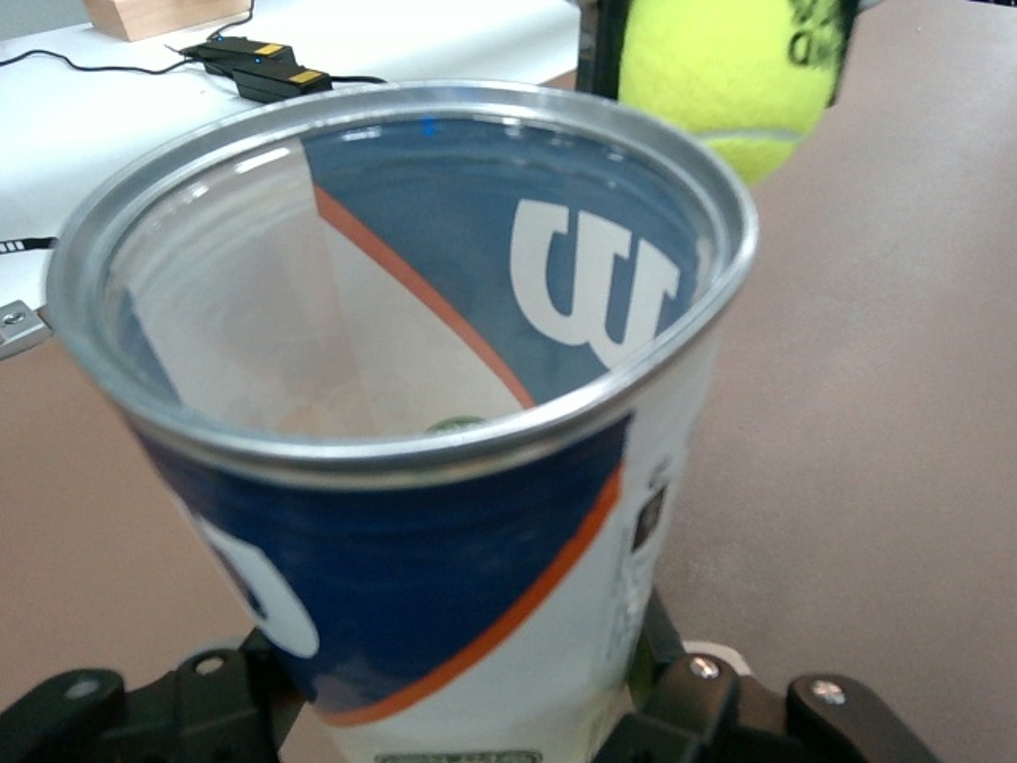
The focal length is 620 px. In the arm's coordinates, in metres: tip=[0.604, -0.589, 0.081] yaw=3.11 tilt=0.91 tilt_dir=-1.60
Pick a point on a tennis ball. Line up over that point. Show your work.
Tennis ball: at (739, 72)
Spot straight below the gripper: (487, 721)
Gap right in the image ~ 0.064 m
Gap up in the image ~ 0.072 m
Image right, in the arm's axes = (cos(yaw), sin(yaw)) = (cos(3.11), sin(3.11)) = (-1.000, 0.032)
Image up, in the arm's axes = (-sin(yaw), cos(yaw)) = (-0.032, -1.000)
Move = gap right * image right + gap up * image up = 0.064 * (-1.000, 0.032) + 0.072 * (-0.032, -1.000) = (-0.066, -0.070) m
Target = tip + move = (0.604, -0.589) + (-0.066, -0.070) = (0.538, -0.659) m
Length of the move = sqrt((-0.066)**2 + (-0.070)**2) = 0.096 m
Lined up already (within 0.02 m)? 0.096 >= 0.02, so no
